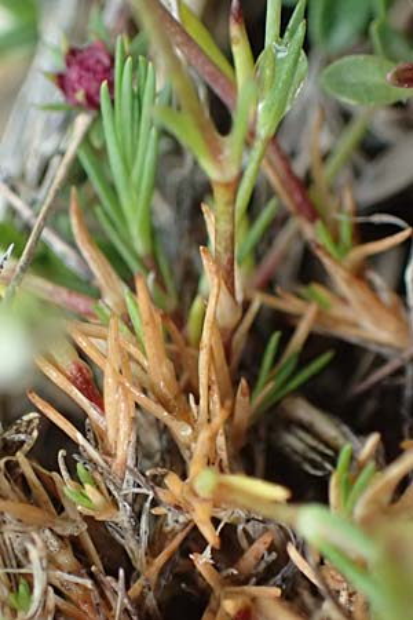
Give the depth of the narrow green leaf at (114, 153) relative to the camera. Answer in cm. 10.1 cm
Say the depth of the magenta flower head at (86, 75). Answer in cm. 10.7 cm
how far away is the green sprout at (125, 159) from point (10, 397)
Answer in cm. 2.0 cm
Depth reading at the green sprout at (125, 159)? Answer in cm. 10.3 cm
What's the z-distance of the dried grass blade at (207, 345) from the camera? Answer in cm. 9.0 cm
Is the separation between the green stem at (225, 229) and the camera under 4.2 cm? no
